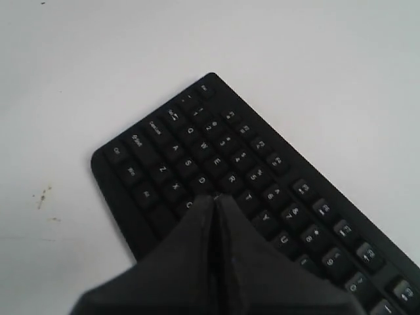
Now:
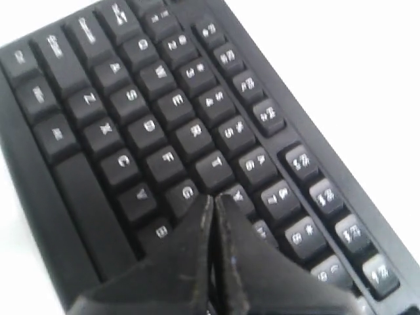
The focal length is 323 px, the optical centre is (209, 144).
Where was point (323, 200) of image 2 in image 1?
[322, 212]
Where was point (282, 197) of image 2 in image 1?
[295, 214]
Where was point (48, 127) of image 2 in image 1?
[140, 191]
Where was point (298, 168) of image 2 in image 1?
[302, 193]
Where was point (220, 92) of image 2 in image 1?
[243, 152]
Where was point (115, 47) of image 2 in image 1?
[174, 134]
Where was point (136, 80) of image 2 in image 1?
[189, 152]
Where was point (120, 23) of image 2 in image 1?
[174, 119]
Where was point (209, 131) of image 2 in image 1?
[240, 178]
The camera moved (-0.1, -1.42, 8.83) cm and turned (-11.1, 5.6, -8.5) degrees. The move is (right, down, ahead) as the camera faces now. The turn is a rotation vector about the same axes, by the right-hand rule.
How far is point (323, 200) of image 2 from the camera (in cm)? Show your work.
In image 1: (322, 212)
Lens distortion: small
With the camera's turn undone = (322, 212) rotated by (11.1, -5.6, 8.5) degrees = (279, 160)
Parallax in x = 279 - 323 = -44 px
Pixels from centre = 279 - 209 = 70 px
Depth = (focal length · move right - pixels from centre · move ahead) / parallax = (323 · (-0.1) - 70 · 8.83) / (-44) = (-32.3 - 618.1) / (-44) = -650.4 / (-44) = 14.8 cm
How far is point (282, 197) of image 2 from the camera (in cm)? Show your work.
In image 1: (295, 214)
Lens distortion: small
With the camera's turn undone = (295, 214) rotated by (11.1, -5.6, 8.5) degrees = (254, 159)
Parallax in y = 159 - 197 = -38 px
Pixels from centre = 159 - 144 = 15 px
Depth = (focal length · move down - pixels from centre · move ahead) / parallax = (323 · (-1.42) - 15 · 8.83) / (-38) = (-458.66 - 132.45) / (-38) = -591.11 / (-38) = 15.6 cm
